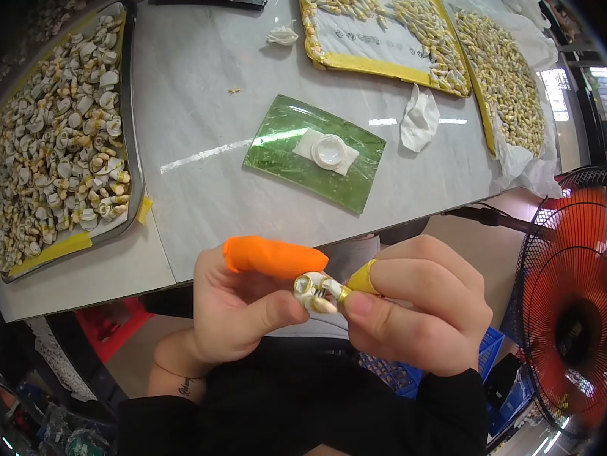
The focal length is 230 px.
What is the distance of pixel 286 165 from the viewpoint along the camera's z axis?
177 mm

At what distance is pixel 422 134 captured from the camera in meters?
0.19

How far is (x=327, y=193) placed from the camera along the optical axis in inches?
7.40

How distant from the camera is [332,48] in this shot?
165mm

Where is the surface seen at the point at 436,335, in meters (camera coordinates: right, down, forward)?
(0.047, 0.037, 0.066)

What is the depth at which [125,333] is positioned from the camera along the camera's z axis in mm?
652

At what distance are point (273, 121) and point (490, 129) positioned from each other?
26.2 cm

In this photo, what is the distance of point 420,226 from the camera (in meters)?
1.01

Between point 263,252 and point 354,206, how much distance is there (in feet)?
0.35

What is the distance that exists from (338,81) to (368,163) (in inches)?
3.10

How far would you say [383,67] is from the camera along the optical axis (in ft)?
0.58

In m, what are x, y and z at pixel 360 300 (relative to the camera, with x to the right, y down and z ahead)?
(0.025, 0.031, 0.095)

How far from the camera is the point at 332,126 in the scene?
0.18 m

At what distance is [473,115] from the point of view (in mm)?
208

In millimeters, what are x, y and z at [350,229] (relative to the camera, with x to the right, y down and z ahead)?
(41, 1, 201)

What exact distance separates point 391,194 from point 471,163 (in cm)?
12.9

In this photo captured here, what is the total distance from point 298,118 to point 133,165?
0.441ft

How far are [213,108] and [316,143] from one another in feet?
0.29
